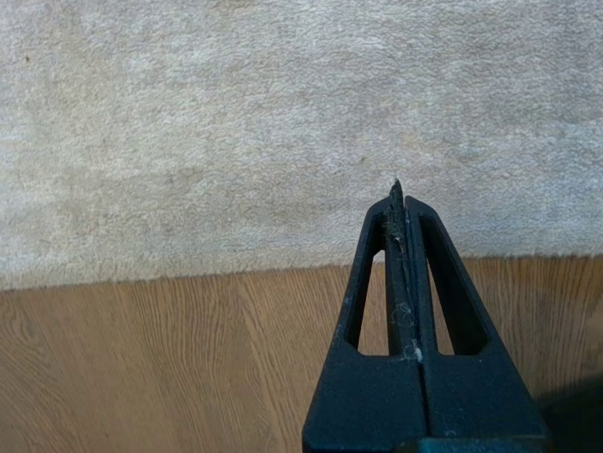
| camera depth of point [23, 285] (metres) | 0.566 |
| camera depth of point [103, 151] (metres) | 0.481 |
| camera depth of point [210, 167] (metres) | 0.467 |
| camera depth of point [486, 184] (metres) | 0.424 |
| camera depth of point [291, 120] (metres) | 0.435 |
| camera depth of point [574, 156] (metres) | 0.397 |
